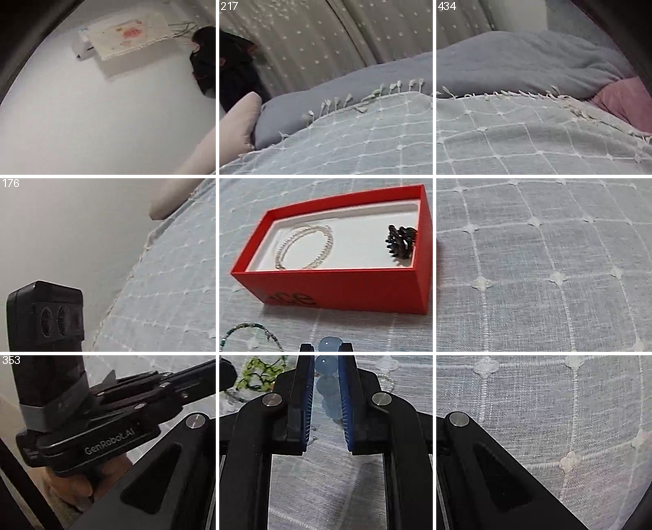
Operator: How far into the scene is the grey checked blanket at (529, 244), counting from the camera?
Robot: 0.168 m
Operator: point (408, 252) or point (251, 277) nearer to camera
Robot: point (408, 252)
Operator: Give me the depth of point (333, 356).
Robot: 0.124 m
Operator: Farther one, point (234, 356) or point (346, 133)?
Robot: point (346, 133)
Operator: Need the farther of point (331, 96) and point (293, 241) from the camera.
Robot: point (331, 96)
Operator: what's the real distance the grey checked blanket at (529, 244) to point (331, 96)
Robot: 0.700 m
